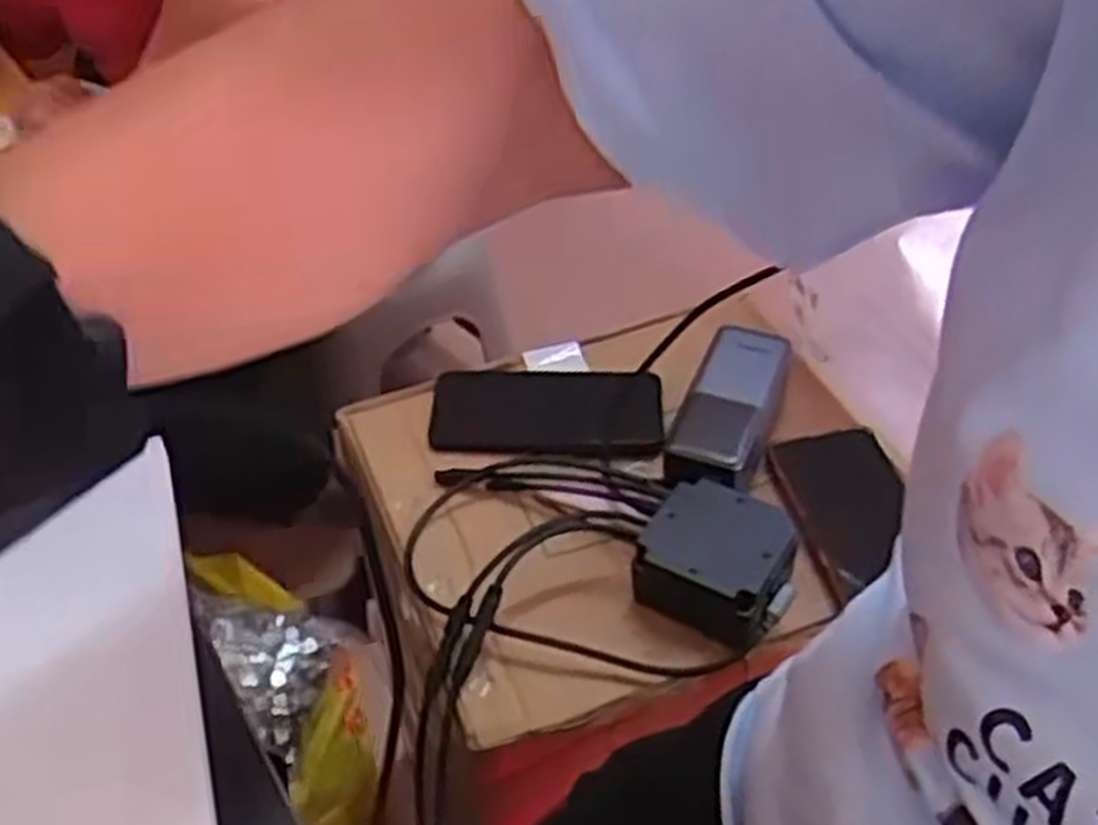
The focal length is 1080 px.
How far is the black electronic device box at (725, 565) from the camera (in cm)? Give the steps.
Opposite edges: (646, 524), (791, 596)
Real size: about 9.6 cm
Apparent size = sqrt((791 - 646)^2 + (596 - 524)^2) = 162 px
Depth = focal length * real size / apparent size = 1080 * 9.6 / 162 = 64.0 cm
